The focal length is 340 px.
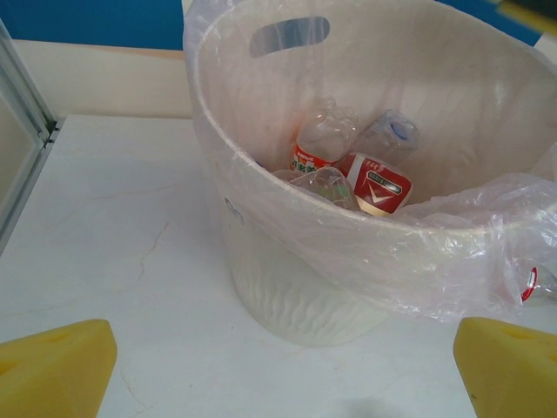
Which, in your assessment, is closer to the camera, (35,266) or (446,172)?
(446,172)

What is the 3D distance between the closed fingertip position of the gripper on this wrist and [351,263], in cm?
8.6

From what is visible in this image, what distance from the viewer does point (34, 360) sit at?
0.225 ft

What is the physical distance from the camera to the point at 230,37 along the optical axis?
26.6cm

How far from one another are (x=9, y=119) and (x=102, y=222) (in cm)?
24.3

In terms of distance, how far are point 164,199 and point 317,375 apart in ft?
1.054

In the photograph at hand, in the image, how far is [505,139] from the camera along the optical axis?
0.924 feet

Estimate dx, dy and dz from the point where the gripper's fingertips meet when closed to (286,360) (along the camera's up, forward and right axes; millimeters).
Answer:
(-143, 304, 7)

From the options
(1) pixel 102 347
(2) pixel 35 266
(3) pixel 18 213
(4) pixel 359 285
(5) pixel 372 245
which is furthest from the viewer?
(3) pixel 18 213

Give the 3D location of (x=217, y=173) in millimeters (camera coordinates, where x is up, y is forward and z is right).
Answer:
(21, 202, -37)

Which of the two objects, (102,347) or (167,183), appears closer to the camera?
(102,347)

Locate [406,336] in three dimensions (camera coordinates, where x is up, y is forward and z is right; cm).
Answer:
(-16.0, 42.7, 15.9)

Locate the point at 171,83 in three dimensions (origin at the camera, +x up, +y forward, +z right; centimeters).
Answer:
(20.8, 56.6, -17.8)

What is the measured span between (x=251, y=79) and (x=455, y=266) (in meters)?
0.247

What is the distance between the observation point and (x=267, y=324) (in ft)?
1.304

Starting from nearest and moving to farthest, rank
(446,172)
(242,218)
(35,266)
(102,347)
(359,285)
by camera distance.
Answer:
(102,347) → (359,285) → (242,218) → (446,172) → (35,266)

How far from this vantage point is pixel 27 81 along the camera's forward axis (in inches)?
21.35

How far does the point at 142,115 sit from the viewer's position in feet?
2.022

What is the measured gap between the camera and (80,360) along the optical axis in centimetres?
8.0

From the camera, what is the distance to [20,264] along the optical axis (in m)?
0.435

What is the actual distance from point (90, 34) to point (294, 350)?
20.52 inches

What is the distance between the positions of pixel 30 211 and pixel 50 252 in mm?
82

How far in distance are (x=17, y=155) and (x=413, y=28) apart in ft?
1.990

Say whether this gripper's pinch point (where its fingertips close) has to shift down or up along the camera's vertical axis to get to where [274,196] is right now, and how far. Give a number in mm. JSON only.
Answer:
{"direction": "up", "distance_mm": 41}

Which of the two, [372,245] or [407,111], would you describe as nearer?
[372,245]

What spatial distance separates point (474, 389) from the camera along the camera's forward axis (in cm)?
8.6

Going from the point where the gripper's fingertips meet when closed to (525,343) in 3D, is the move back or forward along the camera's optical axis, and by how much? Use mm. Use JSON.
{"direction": "back", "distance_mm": 20}
